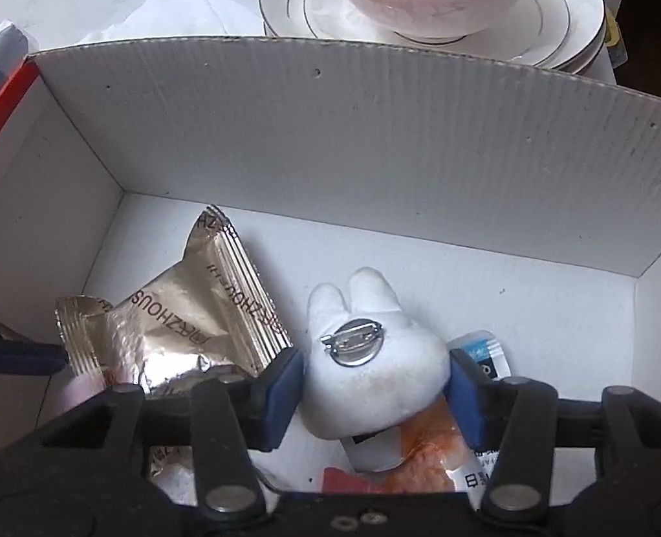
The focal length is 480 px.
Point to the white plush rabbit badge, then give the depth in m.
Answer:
(373, 362), 0.134 m

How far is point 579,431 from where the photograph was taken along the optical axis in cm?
8.3

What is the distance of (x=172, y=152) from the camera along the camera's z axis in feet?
0.680

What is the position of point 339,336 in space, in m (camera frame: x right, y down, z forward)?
(0.003, 0.020, 0.143)

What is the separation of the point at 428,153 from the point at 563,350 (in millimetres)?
104

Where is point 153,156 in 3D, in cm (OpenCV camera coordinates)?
(-8.5, -5.2, 21.4)

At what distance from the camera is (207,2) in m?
0.331

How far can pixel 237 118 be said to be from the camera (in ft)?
0.574

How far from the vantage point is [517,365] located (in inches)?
7.50

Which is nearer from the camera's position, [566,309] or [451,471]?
[451,471]

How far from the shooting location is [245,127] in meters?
0.180

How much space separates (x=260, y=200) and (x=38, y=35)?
1.153 ft

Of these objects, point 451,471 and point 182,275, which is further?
point 182,275

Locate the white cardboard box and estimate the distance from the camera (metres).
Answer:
[386, 142], 0.166 metres

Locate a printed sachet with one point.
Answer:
(483, 356)

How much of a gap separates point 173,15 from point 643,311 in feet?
1.231

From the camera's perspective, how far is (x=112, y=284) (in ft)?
0.766

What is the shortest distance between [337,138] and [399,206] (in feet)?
0.146

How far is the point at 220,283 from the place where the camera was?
195 millimetres

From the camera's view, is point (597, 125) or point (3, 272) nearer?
point (597, 125)
